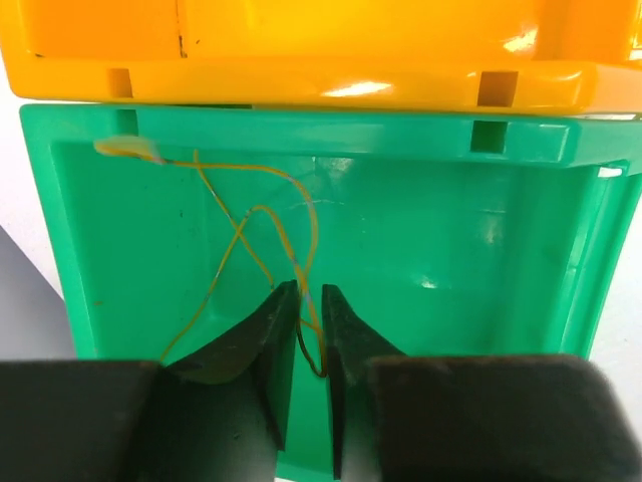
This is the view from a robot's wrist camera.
The remaining forward travel before the fingers are even with the orange bin at <404, 40> is 7.1 cm.
Measured sideways from the fingers, the position of the orange bin at <404, 40> is 3.7 cm to the right.
Compared with the fingertips, the green plastic bin at <473, 230> sits off to the side by 7.0 cm to the right.
The green plastic bin at <473, 230> has a depth from the camera of 16.6 cm.
